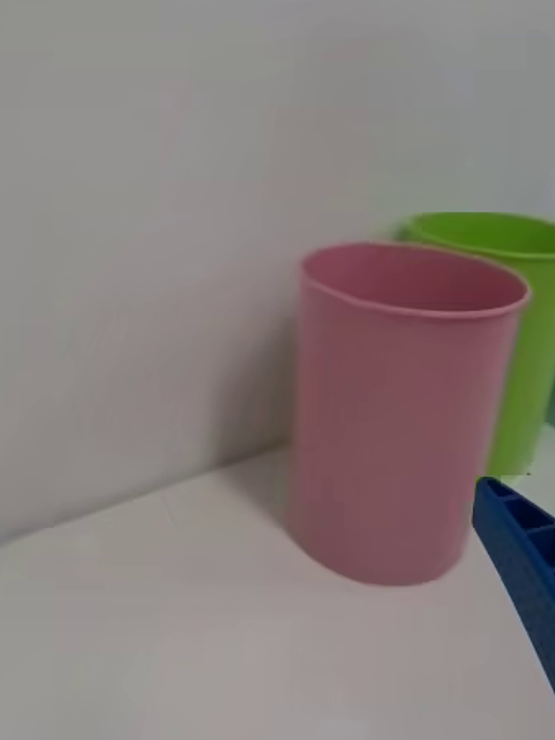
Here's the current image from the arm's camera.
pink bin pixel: x=403, y=408
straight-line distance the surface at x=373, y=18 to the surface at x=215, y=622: 49 cm
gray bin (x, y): Not in this picture
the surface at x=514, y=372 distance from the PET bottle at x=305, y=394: PET bottle not found
